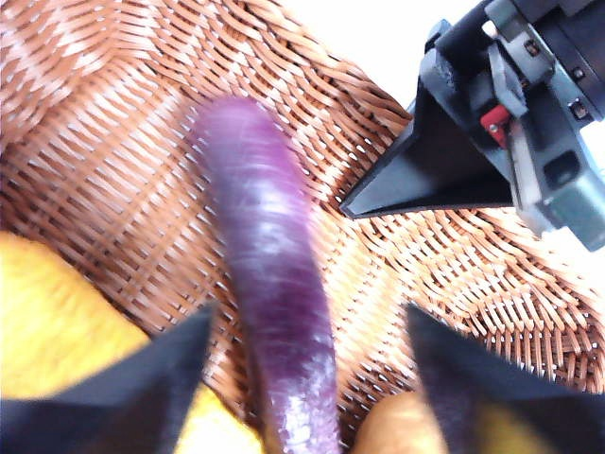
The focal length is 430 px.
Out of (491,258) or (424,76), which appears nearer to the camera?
(424,76)

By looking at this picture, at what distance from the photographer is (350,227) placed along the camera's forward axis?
0.215 meters

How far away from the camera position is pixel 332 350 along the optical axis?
0.484 feet

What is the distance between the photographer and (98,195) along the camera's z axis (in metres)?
0.169

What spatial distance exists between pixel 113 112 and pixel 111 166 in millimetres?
24

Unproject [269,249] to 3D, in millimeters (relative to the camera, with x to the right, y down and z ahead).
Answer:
(-14, 8, 155)

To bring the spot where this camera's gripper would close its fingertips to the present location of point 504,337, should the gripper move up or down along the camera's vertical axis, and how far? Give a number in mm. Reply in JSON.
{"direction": "down", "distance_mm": 29}

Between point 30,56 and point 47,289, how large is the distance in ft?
0.302

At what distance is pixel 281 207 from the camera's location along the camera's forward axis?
16.4 centimetres

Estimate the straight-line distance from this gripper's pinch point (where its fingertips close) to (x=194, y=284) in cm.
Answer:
5.8

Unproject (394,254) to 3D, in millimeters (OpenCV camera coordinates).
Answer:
(44, 14, 221)

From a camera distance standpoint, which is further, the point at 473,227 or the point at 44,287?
the point at 473,227

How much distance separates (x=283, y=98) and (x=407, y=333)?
0.129 meters

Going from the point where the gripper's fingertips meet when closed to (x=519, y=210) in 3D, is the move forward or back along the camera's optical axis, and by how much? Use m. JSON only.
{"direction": "back", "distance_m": 0.018}

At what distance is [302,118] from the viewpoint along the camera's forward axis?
7.76 inches

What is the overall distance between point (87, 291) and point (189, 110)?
9.4cm

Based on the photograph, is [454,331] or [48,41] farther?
[48,41]

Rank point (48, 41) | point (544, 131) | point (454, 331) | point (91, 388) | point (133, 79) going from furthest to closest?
point (133, 79), point (48, 41), point (544, 131), point (454, 331), point (91, 388)

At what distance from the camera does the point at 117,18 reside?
0.178 metres

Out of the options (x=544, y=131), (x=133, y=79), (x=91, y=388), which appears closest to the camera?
(x=91, y=388)

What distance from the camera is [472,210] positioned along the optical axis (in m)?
0.189

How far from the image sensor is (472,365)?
0.078 meters

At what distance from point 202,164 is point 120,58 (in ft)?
0.186

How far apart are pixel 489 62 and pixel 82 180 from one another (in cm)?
15.5

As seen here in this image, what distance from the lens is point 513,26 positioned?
0.126 meters

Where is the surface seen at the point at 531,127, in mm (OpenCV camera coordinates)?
(61, -27, 118)

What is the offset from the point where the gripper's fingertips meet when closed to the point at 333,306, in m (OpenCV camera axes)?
(0.010, 0.008, 0.054)
